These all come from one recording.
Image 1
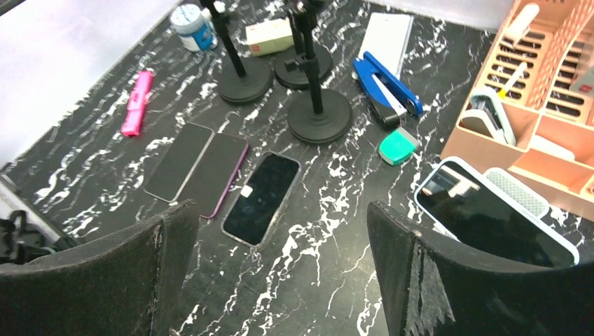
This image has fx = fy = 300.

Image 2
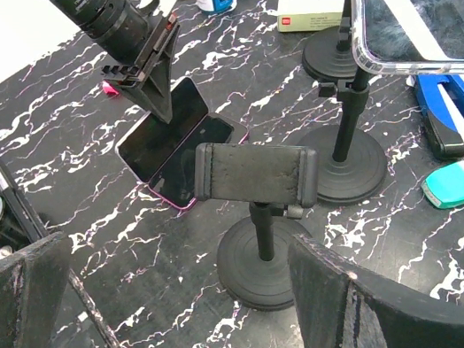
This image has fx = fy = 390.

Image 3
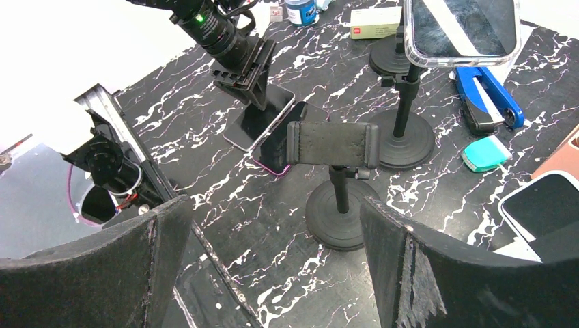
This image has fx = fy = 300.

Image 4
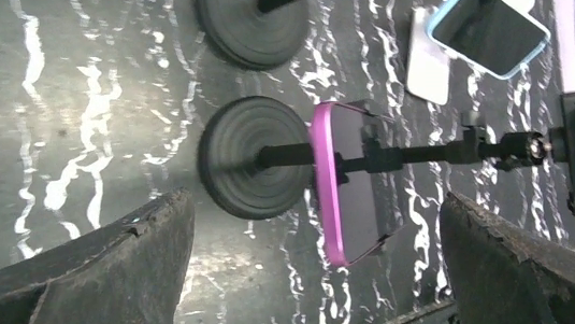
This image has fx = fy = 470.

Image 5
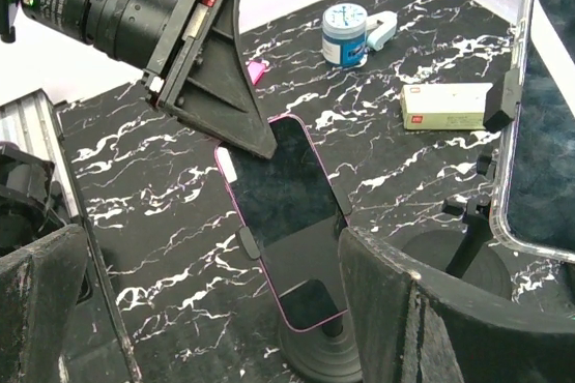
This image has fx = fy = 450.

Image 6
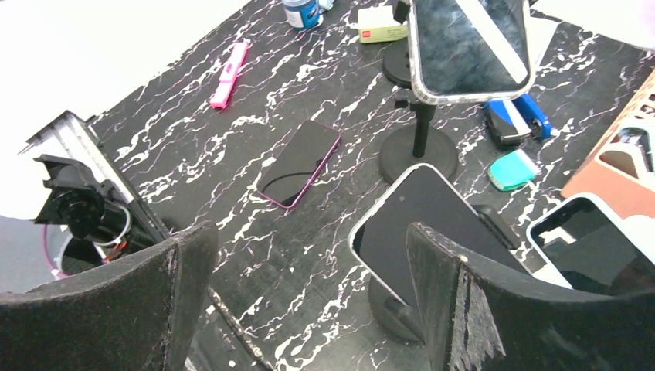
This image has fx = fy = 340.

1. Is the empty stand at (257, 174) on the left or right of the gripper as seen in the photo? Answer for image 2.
right
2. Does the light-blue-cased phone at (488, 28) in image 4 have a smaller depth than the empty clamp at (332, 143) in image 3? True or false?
false
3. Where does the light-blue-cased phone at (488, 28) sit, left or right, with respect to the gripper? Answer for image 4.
right
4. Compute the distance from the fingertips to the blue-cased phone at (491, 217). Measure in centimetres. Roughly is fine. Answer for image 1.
27
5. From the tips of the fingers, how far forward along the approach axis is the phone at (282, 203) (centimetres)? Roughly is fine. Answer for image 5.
11
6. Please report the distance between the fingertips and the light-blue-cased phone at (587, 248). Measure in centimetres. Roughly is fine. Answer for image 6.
30
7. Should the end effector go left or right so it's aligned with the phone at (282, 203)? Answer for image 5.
right
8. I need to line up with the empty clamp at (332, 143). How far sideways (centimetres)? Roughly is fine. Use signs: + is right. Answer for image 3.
+4
